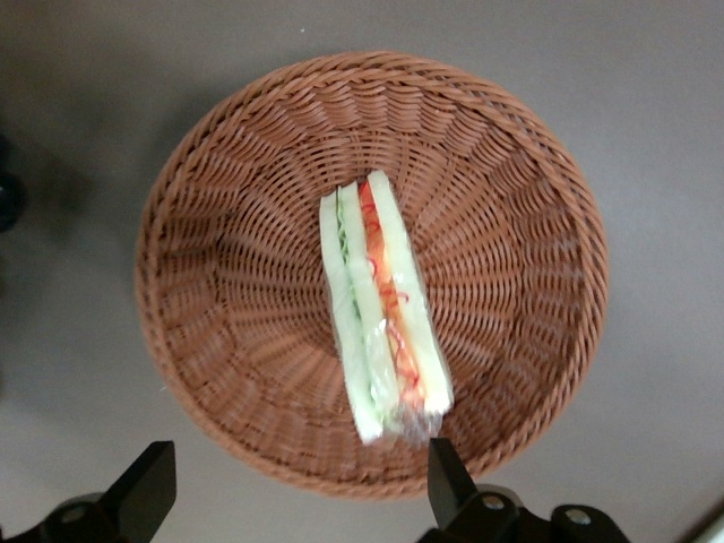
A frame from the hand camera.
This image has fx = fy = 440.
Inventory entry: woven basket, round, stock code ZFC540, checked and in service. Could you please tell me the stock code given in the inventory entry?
The stock code is ZFC540.
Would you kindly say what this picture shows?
It shows a plastic-wrapped sandwich lying in a round wicker basket on a grey surface, with black gripper fingers at the bottom edge.
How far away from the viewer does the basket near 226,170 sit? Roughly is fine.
About 272 mm
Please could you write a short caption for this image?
A wrapped sandwich rests in a round wicker basket.
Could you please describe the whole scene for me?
A round, reddish-brown woven basket sits on a plain grey surface, seen from above. Inside it lies a wrapped sandwich with white bread and green and red-orange fillings. Two black gripper fingers reach in from the bottom edge of the photo.
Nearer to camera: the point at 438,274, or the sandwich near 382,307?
The sandwich near 382,307
